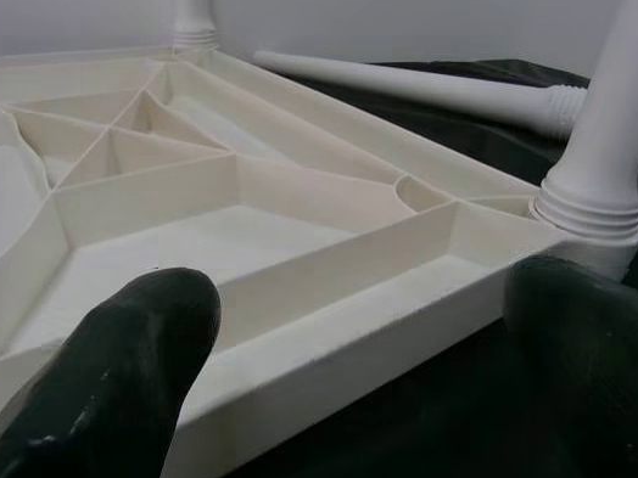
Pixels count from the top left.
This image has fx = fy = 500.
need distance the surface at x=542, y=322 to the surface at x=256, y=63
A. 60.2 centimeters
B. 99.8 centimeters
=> A
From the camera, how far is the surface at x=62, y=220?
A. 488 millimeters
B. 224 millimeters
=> B
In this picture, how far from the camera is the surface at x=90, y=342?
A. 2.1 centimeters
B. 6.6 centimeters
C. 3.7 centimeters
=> B
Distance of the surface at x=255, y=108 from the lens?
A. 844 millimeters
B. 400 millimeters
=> B
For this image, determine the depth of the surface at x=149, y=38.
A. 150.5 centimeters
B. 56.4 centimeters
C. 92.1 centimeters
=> B
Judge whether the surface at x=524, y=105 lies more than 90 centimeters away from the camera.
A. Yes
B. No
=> B
